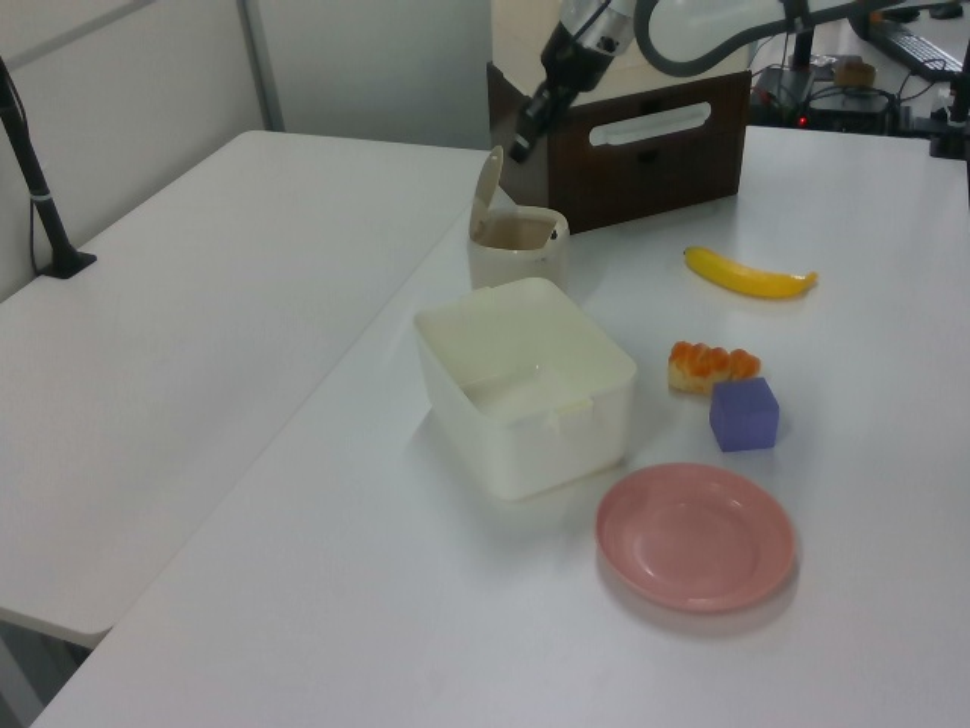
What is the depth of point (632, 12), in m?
0.975
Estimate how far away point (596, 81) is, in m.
1.050
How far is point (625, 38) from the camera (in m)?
1.001
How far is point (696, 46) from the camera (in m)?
0.873
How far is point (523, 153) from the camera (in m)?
1.143
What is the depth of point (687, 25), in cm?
86.4
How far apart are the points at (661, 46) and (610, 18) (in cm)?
11.7
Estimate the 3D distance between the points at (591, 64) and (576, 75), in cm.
2.0
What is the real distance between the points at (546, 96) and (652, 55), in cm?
18.2
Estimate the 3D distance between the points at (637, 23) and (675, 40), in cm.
5.1
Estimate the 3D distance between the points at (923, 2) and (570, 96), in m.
0.389
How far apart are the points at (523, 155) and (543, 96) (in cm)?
10.0
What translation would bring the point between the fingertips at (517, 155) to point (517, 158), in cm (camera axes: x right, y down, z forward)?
0.0, 0.7, -1.3
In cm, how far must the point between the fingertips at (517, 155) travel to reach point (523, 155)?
1.5
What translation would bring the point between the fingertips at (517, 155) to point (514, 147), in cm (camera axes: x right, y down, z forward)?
-0.4, -0.5, -2.0
